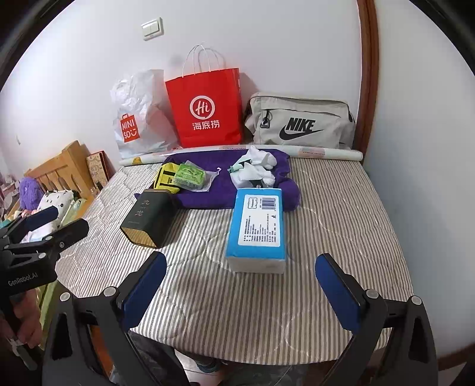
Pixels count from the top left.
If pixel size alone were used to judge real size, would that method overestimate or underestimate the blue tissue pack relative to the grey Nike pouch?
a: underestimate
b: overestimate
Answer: b
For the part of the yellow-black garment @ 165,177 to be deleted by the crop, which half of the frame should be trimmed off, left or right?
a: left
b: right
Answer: a
